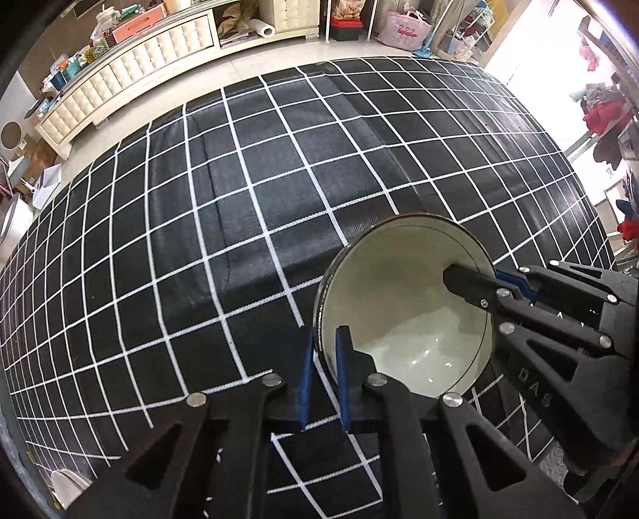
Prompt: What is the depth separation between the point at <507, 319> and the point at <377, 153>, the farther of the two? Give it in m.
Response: About 0.112 m.

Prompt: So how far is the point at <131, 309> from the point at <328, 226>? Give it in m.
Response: About 0.178 m.

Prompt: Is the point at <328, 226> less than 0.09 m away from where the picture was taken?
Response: No.

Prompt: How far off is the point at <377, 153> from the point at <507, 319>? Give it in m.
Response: About 0.176 m.

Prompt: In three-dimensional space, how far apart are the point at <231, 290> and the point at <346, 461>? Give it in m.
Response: About 0.151 m.

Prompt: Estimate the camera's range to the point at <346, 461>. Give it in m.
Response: About 0.135 m.

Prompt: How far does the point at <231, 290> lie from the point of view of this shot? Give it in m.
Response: About 0.165 m.

